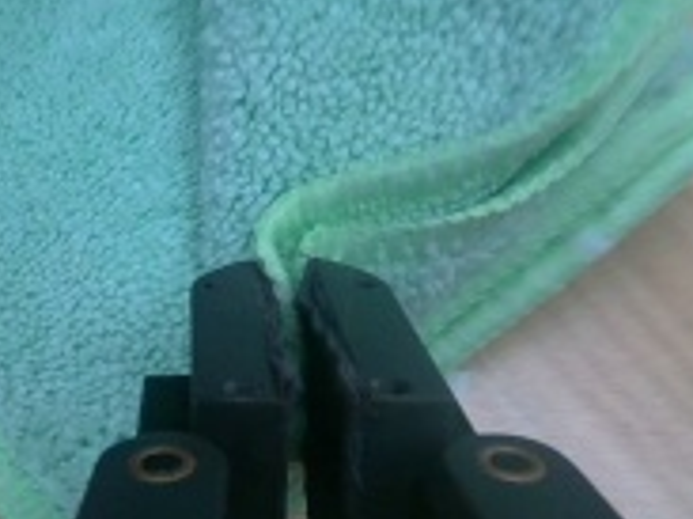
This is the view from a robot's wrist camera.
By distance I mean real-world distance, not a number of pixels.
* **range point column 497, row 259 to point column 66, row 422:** 0.062 m.
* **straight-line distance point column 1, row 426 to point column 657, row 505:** 0.094 m.
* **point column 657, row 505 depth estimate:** 0.124 m.
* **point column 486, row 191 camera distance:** 0.115 m.
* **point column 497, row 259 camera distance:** 0.113 m.
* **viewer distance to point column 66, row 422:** 0.109 m.
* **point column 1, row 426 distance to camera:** 0.109 m.
